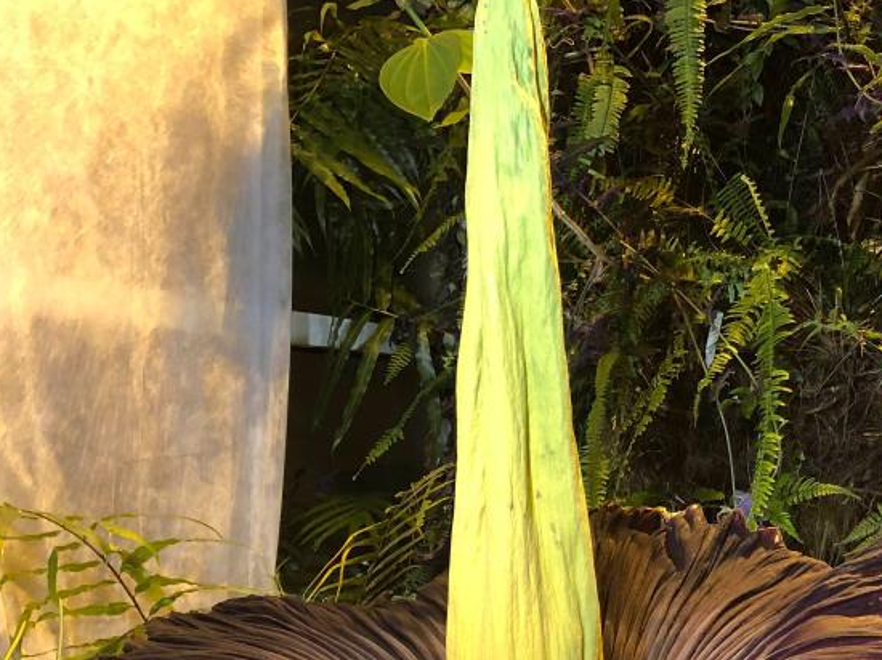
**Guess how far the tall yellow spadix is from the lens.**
2.01 m

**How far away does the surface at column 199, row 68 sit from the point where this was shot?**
3.08 m

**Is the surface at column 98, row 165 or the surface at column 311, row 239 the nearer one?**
the surface at column 98, row 165

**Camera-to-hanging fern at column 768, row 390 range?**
3.20 m

